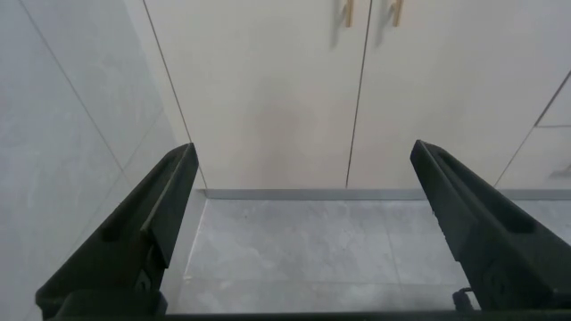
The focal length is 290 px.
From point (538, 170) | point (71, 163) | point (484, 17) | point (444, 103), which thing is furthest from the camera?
point (538, 170)

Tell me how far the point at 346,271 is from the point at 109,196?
0.541 metres

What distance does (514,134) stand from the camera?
584 millimetres

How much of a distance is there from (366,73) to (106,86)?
41.4 centimetres

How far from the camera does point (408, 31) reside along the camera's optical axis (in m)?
0.462

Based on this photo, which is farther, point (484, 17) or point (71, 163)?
point (484, 17)

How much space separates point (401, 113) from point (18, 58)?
563 millimetres

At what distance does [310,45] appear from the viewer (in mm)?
481

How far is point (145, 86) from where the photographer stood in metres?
0.513

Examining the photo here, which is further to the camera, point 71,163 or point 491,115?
point 491,115

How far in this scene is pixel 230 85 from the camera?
0.532 metres

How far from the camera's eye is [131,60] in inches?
18.59

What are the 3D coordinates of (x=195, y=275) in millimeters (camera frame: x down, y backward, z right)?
(272, -713, -219)

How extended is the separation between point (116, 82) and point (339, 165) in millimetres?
447

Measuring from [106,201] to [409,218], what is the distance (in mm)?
726

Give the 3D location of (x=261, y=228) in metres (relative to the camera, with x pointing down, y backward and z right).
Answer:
(0.176, -0.795, -0.063)

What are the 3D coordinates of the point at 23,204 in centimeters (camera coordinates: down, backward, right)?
(4.4, -31.1, -28.1)

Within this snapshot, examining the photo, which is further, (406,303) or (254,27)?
(406,303)

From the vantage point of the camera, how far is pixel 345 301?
0.667m

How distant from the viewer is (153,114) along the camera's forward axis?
543mm

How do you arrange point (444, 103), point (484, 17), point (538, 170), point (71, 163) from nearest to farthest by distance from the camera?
point (71, 163) → point (484, 17) → point (444, 103) → point (538, 170)

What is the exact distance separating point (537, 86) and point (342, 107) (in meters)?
0.347

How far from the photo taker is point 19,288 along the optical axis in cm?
31.0
